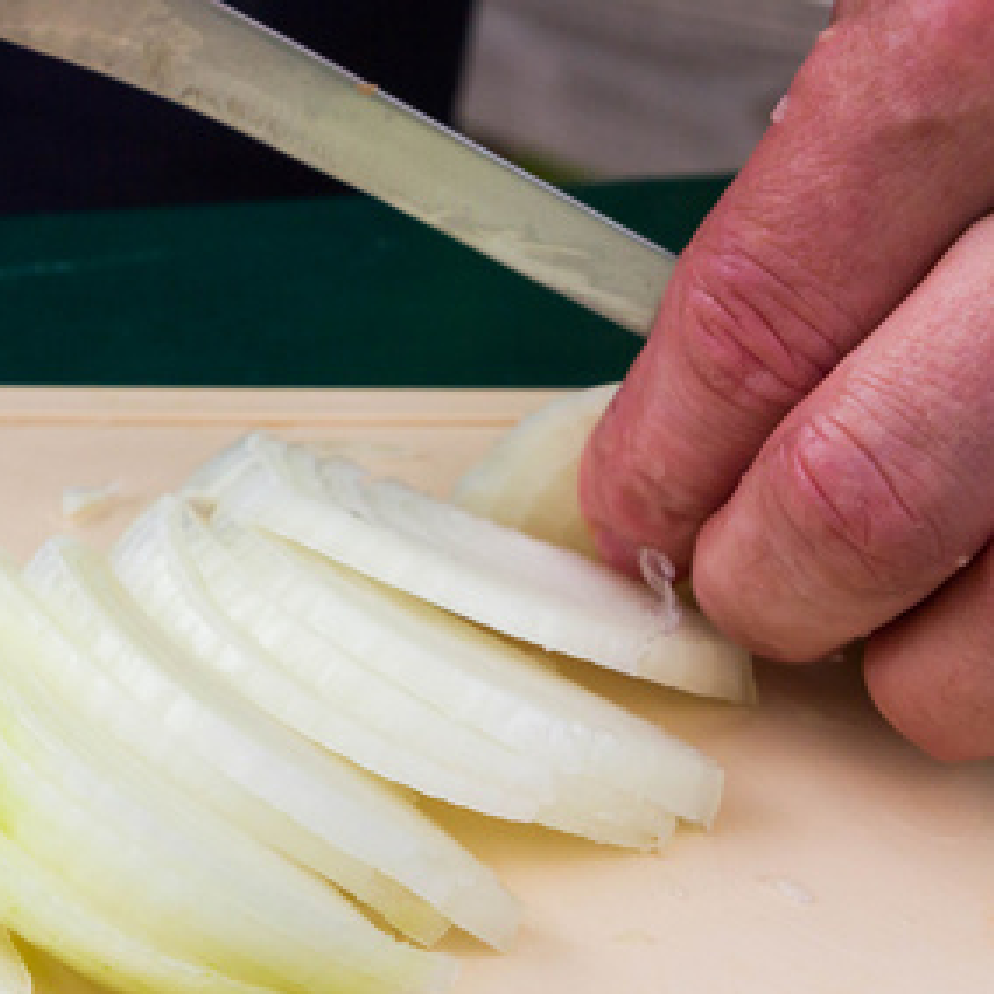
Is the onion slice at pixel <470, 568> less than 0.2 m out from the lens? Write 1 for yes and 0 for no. 0
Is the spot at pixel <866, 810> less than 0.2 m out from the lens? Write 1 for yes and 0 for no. 0
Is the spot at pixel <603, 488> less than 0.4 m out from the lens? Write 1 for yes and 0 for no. 1
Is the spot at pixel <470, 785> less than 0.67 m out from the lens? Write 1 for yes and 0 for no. 1
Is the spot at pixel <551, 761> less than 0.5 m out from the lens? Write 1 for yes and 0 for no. 1
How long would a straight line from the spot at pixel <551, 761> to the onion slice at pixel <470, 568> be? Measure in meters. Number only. 0.027
